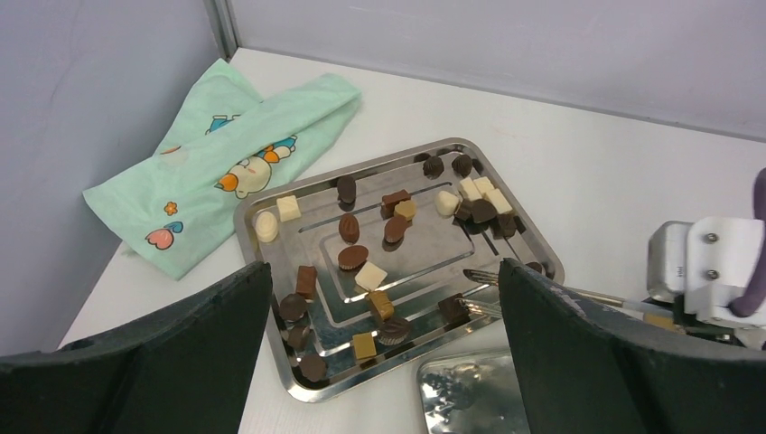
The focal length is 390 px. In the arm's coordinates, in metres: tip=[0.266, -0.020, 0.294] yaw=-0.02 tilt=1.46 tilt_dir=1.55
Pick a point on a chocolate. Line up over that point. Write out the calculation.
Chocolate: pixel (350, 223)
Where the gripper would land: (362, 394)
Offset right in the picture ≈ -0.023 m
Offset up in the picture ≈ 0.190 m
Picture right, in the arm's axes = (cos(yaw), sin(yaw)) = (cos(-0.02), sin(-0.02)) = (1.000, -0.020)
Picture up, in the arm's axes = (-sin(yaw), cos(yaw)) = (0.020, 1.000)
Move = offset right * picture right + offset up * picture up = -0.023 * (1.000, -0.020) + 0.190 * (0.020, 1.000) = (-0.019, 0.190) m
New position = tip + move = (0.266, -0.020) + (-0.019, 0.190) = (0.247, 0.170) m
Length of the move = sqrt((-0.019)^2 + 0.190^2) = 0.191 m
Already lined up (within 0.02 m)? 0.191 >= 0.02, so no
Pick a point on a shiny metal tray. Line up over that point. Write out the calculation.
Shiny metal tray: pixel (445, 246)
Where the gripper would land: (362, 394)
Offset right in the picture ≈ 0.097 m
Offset up in the picture ≈ 0.171 m
Picture right, in the arm's axes = (cos(yaw), sin(yaw)) = (cos(-0.02), sin(-0.02)) = (1.000, -0.020)
Picture up, in the arm's axes = (-sin(yaw), cos(yaw)) = (0.020, 1.000)
Move = offset right * picture right + offset up * picture up = 0.097 * (1.000, -0.020) + 0.171 * (0.020, 1.000) = (0.100, 0.169) m
New position = tip + move = (0.266, -0.020) + (0.100, 0.169) = (0.366, 0.149) m
Length of the move = sqrt(0.100^2 + 0.169^2) = 0.196 m
Already lined up (within 0.02 m)? 0.196 >= 0.02, so no
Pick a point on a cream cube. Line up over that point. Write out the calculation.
Cream cube: pixel (288, 208)
Where the gripper would land: (362, 394)
Offset right in the picture ≈ -0.098 m
Offset up in the picture ≈ 0.206 m
Picture right, in the arm's axes = (cos(yaw), sin(yaw)) = (cos(-0.02), sin(-0.02)) = (1.000, -0.020)
Picture up, in the arm's axes = (-sin(yaw), cos(yaw)) = (0.020, 1.000)
Move = offset right * picture right + offset up * picture up = -0.098 * (1.000, -0.020) + 0.206 * (0.020, 1.000) = (-0.094, 0.208) m
New position = tip + move = (0.266, -0.020) + (-0.094, 0.208) = (0.172, 0.188) m
Length of the move = sqrt((-0.094)^2 + 0.208^2) = 0.228 m
Already lined up (within 0.02 m)? 0.228 >= 0.02, so no
